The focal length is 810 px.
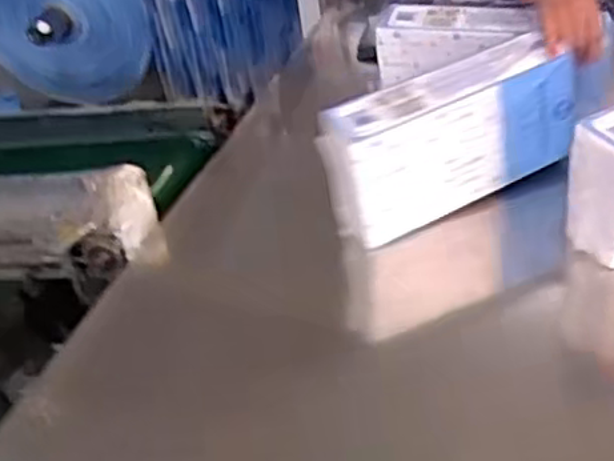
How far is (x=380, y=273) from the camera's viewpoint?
3.259 feet

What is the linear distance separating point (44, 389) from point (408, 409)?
36.8 centimetres

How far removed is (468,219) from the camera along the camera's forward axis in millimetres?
1017

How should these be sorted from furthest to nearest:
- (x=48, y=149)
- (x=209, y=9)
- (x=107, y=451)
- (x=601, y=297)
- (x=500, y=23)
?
1. (x=209, y=9)
2. (x=48, y=149)
3. (x=500, y=23)
4. (x=601, y=297)
5. (x=107, y=451)

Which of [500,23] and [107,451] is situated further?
[500,23]

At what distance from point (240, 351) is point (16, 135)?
457 millimetres

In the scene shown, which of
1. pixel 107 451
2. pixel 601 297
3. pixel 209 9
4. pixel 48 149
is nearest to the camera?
pixel 107 451

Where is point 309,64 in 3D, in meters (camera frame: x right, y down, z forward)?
(0.008, -0.343, 1.666)

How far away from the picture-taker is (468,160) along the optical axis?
37.84 inches

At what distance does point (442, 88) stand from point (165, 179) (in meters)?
0.39

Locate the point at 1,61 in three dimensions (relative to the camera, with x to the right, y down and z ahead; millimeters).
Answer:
(-669, -387, 1939)

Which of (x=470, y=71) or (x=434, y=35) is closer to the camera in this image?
(x=470, y=71)

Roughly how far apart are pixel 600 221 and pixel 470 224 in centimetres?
19.8

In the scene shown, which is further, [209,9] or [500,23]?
[209,9]

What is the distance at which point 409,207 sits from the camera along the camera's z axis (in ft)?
3.15

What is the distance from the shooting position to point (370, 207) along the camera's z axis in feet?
3.06

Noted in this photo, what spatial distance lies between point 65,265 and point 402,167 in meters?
0.44

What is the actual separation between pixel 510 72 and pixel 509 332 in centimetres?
30.5

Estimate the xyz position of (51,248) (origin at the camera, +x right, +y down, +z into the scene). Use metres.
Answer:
(-0.296, 0.015, 1.052)

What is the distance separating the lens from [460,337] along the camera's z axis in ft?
3.05

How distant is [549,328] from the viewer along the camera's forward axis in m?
0.93

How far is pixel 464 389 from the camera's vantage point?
3.029ft

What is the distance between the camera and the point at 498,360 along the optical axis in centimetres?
94.3
